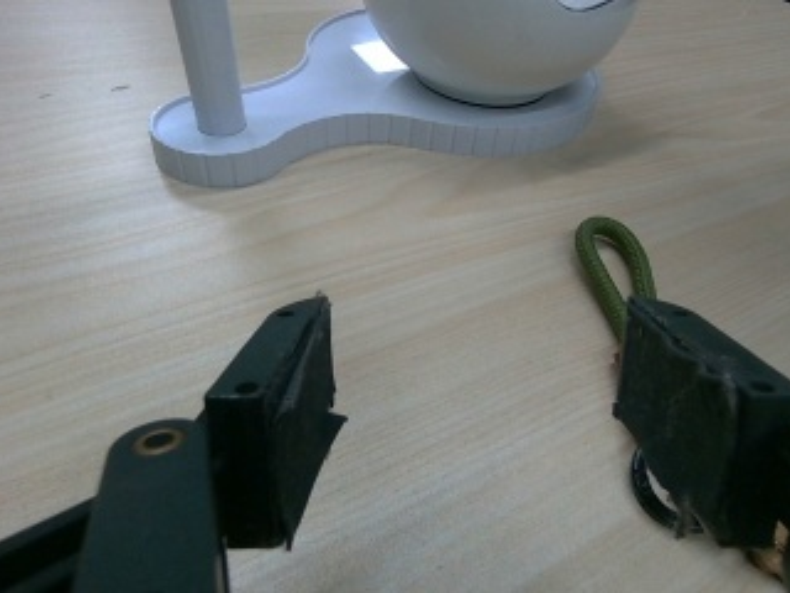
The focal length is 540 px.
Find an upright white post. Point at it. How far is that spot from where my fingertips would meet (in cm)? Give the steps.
Where the fingertips would meet: pixel (480, 332), depth: about 11.4 cm
Upright white post: pixel (208, 63), depth: about 20.3 cm
Ahead = object depth - fingertip depth = 20.3 - 11.4 = 8.9 cm
Right of the fingertips: about -9.6 cm
Down from the fingertips: about -9.6 cm
Total distance = sqrt(ahead^2 + right^2 + down^2) = sqrt(8.9^2 + (-9.6)^2 + (-9.6)^2) = 16.2 cm
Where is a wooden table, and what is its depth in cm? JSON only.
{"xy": [60, 248], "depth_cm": 18.3}
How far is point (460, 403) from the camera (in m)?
0.16
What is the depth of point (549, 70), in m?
0.24
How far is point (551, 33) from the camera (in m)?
0.22
